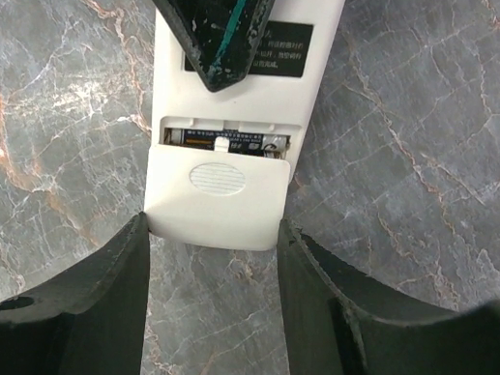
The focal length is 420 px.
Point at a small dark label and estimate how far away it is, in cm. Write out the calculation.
Location: (280, 56)
Opposite edges: (275, 76), (286, 22)
Span in the image = sqrt((286 - 275)^2 + (76 - 22)^2) = 55 px
Actual span: about 1.6 cm
Distance = focal length * actual span / span in the image = 420 * 1.6 / 55 = 12.2 cm
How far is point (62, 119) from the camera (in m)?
0.189
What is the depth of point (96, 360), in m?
0.075
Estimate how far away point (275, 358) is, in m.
0.189
